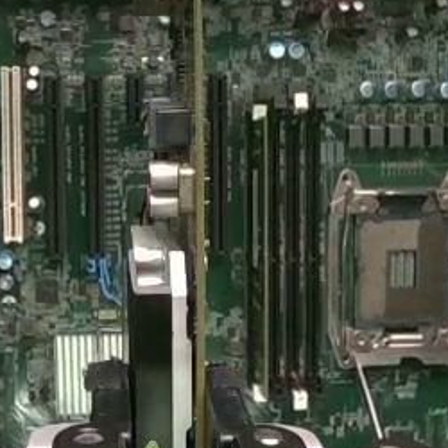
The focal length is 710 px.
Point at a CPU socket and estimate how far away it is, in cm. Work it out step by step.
Pixel: (400, 244)
Edges: (402, 190), (402, 359)
Size in the image = 359 - 190 = 169 px
Actual size ≈ 8.6 cm
Depth = focal length · actual size / size in the image = 710 · 8.6 / 169 = 36.1 cm
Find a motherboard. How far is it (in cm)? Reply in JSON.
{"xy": [391, 142], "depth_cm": 35.8}
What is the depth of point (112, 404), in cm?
12.9
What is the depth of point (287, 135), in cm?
35.6
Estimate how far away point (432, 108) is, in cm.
36.0
